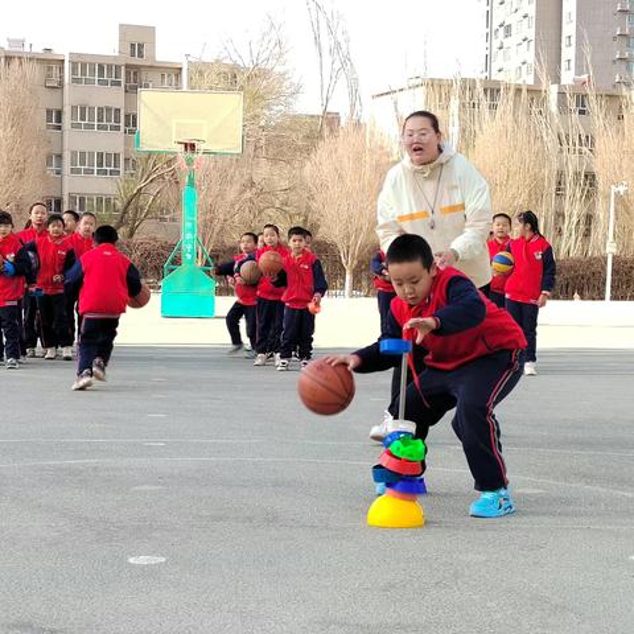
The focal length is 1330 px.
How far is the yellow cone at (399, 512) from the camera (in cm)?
598.0
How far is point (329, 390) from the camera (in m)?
6.25
